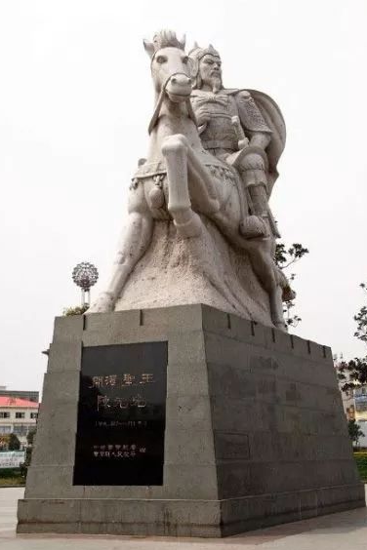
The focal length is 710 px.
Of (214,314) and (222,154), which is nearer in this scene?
(214,314)

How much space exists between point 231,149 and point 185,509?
5430mm

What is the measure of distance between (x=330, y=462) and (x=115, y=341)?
378 cm

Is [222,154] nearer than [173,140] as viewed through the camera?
No

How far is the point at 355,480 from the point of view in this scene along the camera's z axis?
10371 millimetres

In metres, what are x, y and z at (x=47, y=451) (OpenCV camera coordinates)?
(-1.46, 1.90, 7.65)

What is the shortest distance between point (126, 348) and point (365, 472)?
63.5 ft

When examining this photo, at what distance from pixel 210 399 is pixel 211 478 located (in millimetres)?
774

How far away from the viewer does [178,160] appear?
315 inches

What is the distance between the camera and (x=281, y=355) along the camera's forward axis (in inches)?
357

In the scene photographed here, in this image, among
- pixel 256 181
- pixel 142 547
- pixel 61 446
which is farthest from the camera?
pixel 256 181

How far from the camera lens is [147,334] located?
7.72 meters

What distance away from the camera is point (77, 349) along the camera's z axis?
26.3ft

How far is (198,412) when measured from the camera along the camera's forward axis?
23.3 ft

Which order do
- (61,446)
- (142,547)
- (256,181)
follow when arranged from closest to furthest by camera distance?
(142,547) → (61,446) → (256,181)

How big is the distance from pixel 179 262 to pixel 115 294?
85 cm

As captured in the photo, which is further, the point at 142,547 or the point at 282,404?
the point at 282,404

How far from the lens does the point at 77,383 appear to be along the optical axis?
7.85m

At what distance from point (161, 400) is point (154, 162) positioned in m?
3.06

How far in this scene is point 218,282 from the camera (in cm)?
855

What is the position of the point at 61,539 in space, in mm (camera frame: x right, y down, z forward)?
(-1150, 2488, 6674)

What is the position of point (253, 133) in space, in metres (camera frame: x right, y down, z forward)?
(1.04, -2.13, 10.65)

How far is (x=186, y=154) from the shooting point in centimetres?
809
